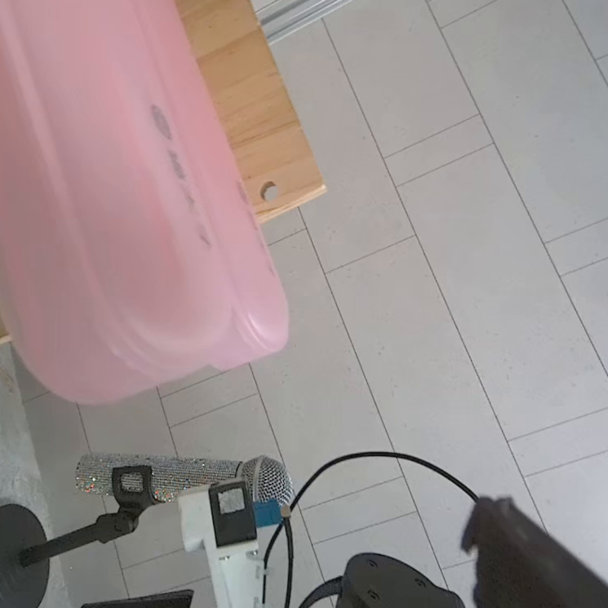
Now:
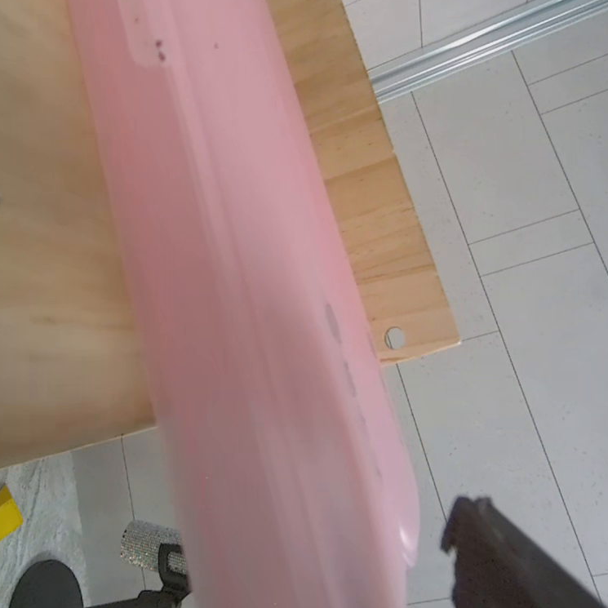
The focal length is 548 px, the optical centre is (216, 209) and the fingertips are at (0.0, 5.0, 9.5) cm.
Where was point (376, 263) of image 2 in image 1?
[249, 126]
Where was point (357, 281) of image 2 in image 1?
[229, 138]
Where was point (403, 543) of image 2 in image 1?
[253, 326]
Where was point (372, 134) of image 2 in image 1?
[239, 10]
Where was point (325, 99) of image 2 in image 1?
out of view
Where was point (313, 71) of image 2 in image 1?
out of view
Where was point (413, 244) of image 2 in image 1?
[279, 105]
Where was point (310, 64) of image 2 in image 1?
out of view
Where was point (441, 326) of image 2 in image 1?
[307, 174]
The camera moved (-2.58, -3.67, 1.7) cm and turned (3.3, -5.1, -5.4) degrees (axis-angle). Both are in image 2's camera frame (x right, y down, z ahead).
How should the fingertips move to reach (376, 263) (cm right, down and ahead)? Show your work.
Match in image 1: (249, 126)
Lens distortion: small, but non-square pixels can throw off triangulation
Estimated depth ≈ 21.2 cm
Right of the camera = (x - centre x) * depth / focal length = (376 - 216) * 21.2 / 548 = 6.2 cm
Down from the camera = (y - centre y) * depth / focal length = (263 - 209) * 21.2 / 548 = 2.1 cm
Offset = (right, down, depth) - fingertips = (6.2, 2.1, 21.2) - (0.0, 5.0, 9.5) = (6.2, -2.9, 11.7) cm
If I closed now, would that point be between the fingertips? no
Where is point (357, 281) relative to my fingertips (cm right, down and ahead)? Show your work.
Match in image 1: (229, 138)
Lens distortion: small, but non-square pixels can throw off triangulation
Estimated depth ≈ 21.2 cm
Right of the camera ≈ 5.5 cm
Down from the camera ≈ 2.6 cm
Offset = (right, down, depth) - fingertips = (5.5, 2.6, 21.2) - (0.0, 5.0, 9.5) = (5.5, -2.4, 11.7) cm
If I closed now, would that point be between the fingertips? no
